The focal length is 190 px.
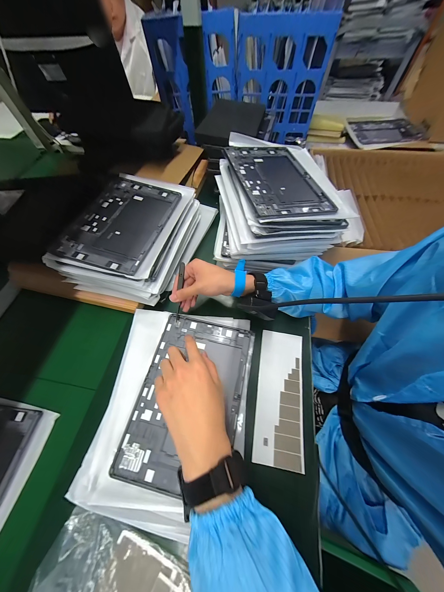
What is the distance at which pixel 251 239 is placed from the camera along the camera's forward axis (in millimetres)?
350

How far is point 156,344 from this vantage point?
0.364 meters

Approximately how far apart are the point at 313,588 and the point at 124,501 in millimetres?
233

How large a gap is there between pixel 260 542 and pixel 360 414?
0.291 m

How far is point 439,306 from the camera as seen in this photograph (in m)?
0.231

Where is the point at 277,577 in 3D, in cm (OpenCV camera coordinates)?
(4.3, 21.9, 14.8)

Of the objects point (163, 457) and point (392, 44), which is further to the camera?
point (392, 44)

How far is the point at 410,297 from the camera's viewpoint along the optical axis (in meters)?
0.133

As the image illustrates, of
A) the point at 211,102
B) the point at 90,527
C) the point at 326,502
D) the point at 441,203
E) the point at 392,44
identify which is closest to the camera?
the point at 90,527

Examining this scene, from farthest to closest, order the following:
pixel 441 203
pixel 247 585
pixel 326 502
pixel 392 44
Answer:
pixel 392 44 → pixel 441 203 → pixel 326 502 → pixel 247 585

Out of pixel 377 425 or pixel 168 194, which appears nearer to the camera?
pixel 377 425

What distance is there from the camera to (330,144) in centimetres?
74.6

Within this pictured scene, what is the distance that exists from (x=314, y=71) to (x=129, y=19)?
1183 millimetres

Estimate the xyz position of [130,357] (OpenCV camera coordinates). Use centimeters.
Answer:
(-16.5, 11.1, 34.7)

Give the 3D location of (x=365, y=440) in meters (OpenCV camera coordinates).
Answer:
(0.252, 0.254, 0.336)

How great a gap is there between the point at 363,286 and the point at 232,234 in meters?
0.251

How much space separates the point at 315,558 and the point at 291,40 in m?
1.032

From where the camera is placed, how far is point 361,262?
1.133 feet

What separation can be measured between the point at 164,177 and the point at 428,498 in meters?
0.824

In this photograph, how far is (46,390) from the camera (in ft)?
1.168

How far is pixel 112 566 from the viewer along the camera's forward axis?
245 mm

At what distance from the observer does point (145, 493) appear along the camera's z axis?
0.856 feet
